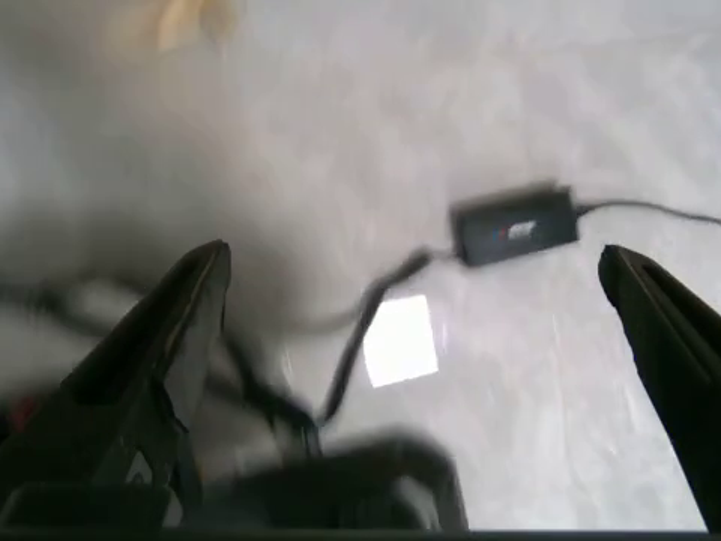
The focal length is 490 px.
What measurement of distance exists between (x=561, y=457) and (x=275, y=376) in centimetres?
52.4

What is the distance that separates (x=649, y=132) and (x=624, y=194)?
11.3 cm

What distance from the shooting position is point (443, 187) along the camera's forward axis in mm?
791

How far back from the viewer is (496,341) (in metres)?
0.823

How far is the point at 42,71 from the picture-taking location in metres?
0.719

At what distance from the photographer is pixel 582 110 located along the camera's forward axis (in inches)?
31.38

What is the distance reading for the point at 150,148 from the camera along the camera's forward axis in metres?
0.743

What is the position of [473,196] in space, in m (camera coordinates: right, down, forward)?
(0.187, -0.122, 0.796)

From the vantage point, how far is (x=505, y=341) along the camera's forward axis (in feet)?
2.704

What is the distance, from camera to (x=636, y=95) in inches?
31.55

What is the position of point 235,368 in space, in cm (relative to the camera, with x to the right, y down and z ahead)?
(-20.0, 15.8, 80.0)

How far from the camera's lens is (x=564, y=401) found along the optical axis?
2.777 feet

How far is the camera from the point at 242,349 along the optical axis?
0.797m

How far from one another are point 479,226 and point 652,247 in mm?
316

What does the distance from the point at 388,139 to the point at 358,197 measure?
10.4 cm

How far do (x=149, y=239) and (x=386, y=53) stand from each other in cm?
46.3

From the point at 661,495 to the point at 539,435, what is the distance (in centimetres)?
27.7

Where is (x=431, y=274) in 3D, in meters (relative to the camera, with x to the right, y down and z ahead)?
(0.118, 0.006, 0.802)
